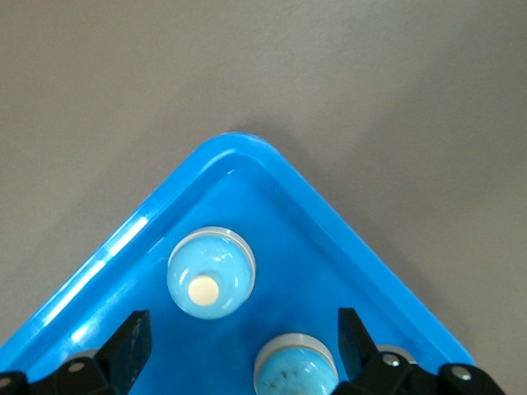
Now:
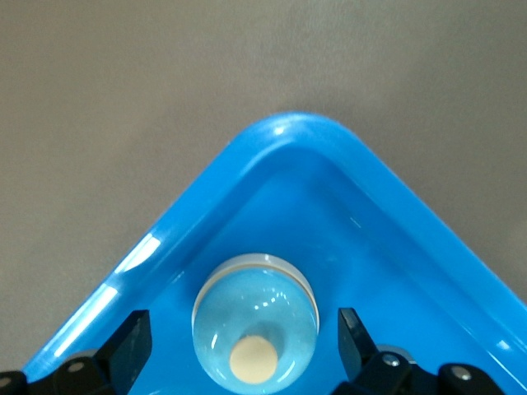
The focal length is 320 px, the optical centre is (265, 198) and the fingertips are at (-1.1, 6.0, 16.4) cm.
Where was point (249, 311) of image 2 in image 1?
[206, 261]
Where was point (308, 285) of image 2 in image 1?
[251, 251]
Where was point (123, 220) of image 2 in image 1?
[123, 199]
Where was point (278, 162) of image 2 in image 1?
[230, 164]
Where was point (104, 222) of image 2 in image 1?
[108, 200]
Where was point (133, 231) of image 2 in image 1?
[130, 207]
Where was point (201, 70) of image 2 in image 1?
[180, 97]
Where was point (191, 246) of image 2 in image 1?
[168, 219]
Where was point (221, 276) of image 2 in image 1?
[189, 239]
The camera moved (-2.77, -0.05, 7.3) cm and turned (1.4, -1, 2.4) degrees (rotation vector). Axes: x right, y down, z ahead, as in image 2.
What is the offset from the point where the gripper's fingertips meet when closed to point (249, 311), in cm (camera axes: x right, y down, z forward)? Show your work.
Same point in image 1: (206, 261)
Lens distortion: small
Without the rotation = (206, 261) rotated by (-1.4, 1, -2.4) degrees = (214, 271)
Disparity in y = 271 - 311 = -40 px
Pixels from centre = 271 - 198 = 73 px
Depth = (focal length * move down - pixels from centre * move ahead) / disparity = (320 * (-0.05) - 73 * 7.3) / (-40) = (-16 - 532.9) / (-40) = -548.9 / (-40) = 13.7 cm
Right of the camera = (x - centre x) * depth / focal length = (249 - 265) * 13.7 / 320 = -0.7 cm
Down from the camera = (y - centre y) * depth / focal length = (311 - 198) * 13.7 / 320 = 4.8 cm
From the fingertips = (right, down, depth) - fingertips = (-0.7, 4.8, 13.7) - (-1.1, 6.0, 16.4) = (0.4, -1.2, -2.7) cm
Would closing now pinch that exact spot? maybe
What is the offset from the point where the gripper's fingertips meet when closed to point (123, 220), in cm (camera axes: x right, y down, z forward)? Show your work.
Same point in image 1: (123, 199)
Lens distortion: small
Without the rotation = (123, 199) rotated by (-1.4, 1, -2.4) degrees = (130, 213)
Disparity in x = 130 - 123 = 7 px, too small to triangulate
Estimated depth ≈ 16.7 cm
Right of the camera = (x - centre x) * depth / focal length = (123 - 265) * 16.7 / 320 = -7.4 cm
Down from the camera = (y - centre y) * depth / focal length = (220 - 198) * 16.7 / 320 = 1.1 cm
From the fingertips = (right, down, depth) - fingertips = (-7.4, 1.1, 16.7) - (-1.1, 6.0, 16.4) = (-6.3, -4.9, 0.3) cm
Would closing now pinch that exact spot? no
